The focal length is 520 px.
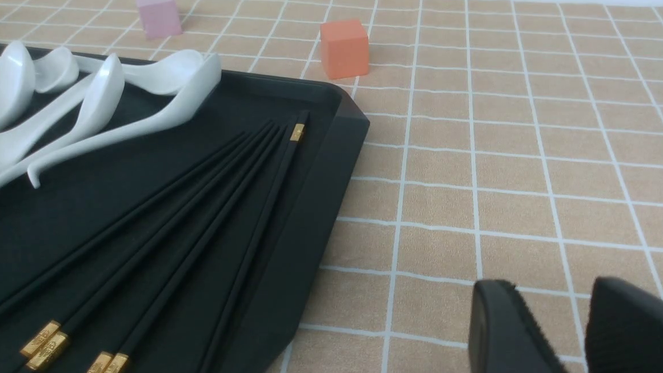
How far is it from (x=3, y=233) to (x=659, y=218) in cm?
40.8

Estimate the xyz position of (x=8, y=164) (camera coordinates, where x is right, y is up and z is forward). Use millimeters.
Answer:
(-222, 15, 358)

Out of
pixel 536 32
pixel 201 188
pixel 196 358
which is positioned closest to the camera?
pixel 196 358

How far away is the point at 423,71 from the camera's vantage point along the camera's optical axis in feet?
1.546

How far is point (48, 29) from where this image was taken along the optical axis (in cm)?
55.6

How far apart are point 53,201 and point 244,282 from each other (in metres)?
0.153

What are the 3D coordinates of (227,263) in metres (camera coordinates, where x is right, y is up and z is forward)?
(-0.060, -0.044, 0.298)

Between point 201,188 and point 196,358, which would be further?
point 201,188

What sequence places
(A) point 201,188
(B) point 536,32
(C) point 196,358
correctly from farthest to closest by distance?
(B) point 536,32, (A) point 201,188, (C) point 196,358

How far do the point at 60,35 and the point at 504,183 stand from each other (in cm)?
46.9

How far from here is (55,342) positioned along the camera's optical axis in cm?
25.8

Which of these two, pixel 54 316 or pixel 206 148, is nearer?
pixel 54 316

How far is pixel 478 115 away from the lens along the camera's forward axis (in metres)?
0.416

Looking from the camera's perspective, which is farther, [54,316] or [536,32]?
[536,32]

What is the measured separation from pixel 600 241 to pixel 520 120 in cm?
12.9

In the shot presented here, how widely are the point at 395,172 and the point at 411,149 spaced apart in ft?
0.099

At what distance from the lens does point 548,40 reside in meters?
0.508

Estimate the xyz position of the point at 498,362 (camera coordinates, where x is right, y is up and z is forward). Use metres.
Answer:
(0.028, -0.029, 0.087)

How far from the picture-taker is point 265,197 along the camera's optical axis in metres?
0.338

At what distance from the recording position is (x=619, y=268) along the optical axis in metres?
0.294

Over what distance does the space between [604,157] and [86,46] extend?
48.0cm

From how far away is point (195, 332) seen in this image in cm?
26.4

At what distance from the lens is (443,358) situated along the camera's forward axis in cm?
25.4
